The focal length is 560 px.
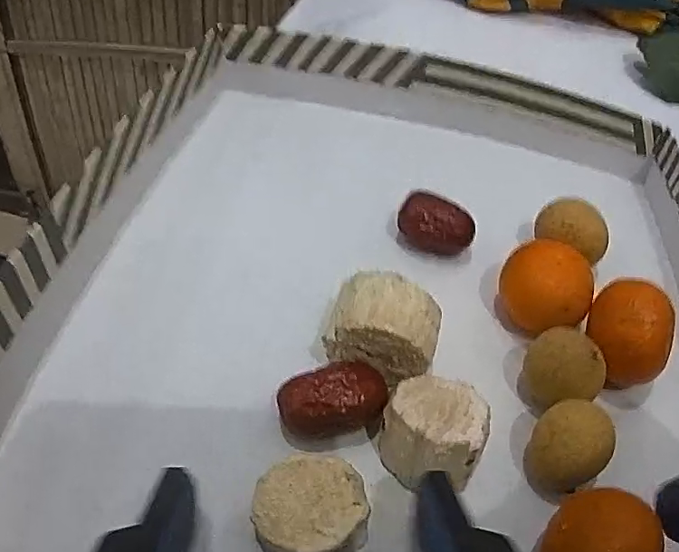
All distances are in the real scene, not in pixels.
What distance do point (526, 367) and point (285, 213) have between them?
10.1 centimetres

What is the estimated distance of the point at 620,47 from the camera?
406 mm

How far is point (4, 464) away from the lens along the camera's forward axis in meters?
0.125

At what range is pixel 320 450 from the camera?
0.140 m

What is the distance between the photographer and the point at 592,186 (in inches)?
9.50

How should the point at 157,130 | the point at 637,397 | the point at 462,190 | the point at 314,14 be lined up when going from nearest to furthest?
the point at 637,397
the point at 157,130
the point at 462,190
the point at 314,14

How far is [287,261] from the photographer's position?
18.7 cm

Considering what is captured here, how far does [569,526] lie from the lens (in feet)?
0.361

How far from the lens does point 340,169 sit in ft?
0.738

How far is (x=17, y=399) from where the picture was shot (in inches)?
5.35

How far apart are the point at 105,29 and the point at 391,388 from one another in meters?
0.850

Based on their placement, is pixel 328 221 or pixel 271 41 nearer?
pixel 328 221

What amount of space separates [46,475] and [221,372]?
0.057 m

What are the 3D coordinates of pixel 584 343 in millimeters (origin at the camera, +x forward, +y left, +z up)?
(147, -70, -17)

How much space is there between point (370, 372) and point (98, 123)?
37.35 inches

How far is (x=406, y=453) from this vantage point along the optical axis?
0.130 meters

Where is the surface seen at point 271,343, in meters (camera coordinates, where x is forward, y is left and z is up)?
(0.164, 0.020, -0.020)

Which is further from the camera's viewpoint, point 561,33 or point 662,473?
point 561,33

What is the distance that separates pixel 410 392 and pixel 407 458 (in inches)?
0.64

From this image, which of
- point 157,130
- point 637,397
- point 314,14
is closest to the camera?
point 637,397

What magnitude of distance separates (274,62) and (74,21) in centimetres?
73.1

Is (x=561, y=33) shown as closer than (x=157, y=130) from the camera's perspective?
No

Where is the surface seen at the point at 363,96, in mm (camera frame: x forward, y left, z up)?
(253, -12, 84)
